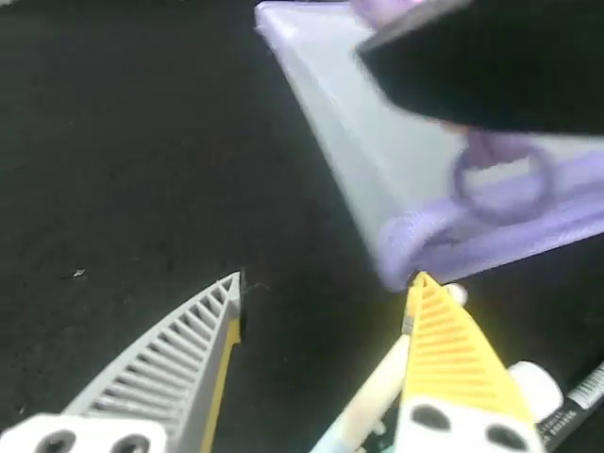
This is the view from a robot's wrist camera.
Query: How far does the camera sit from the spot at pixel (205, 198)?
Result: Approx. 9.4 inches.
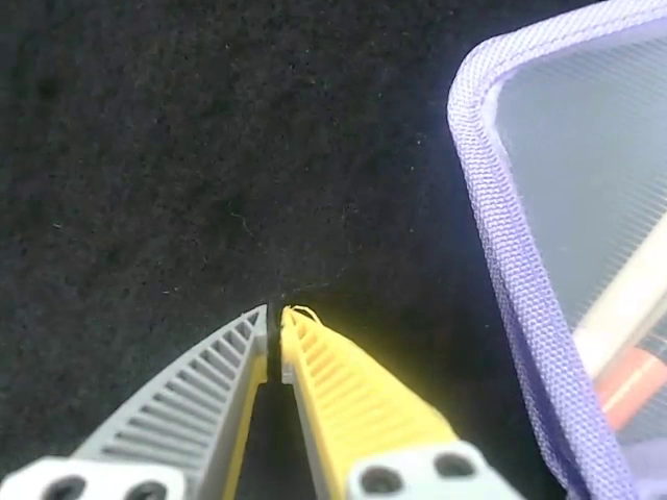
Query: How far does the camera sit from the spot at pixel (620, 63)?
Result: Approx. 5.3 inches.
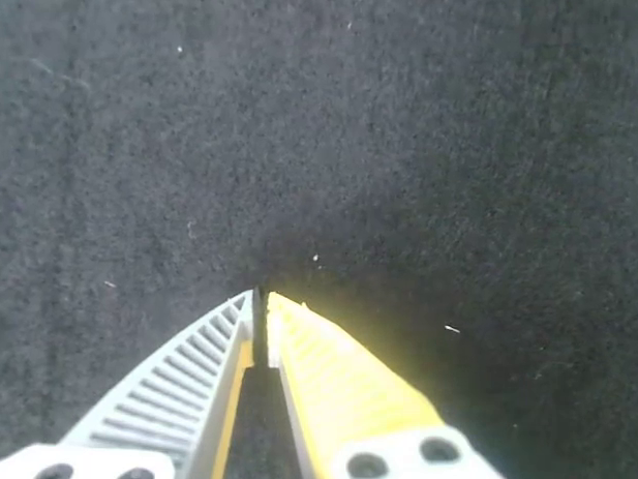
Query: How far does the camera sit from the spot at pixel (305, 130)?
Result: Approx. 5.1 inches.
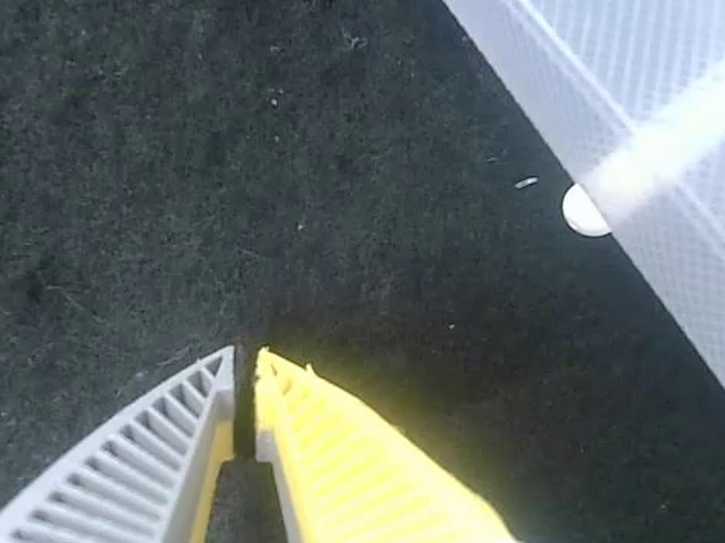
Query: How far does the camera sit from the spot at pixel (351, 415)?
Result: Approx. 4.2 inches.
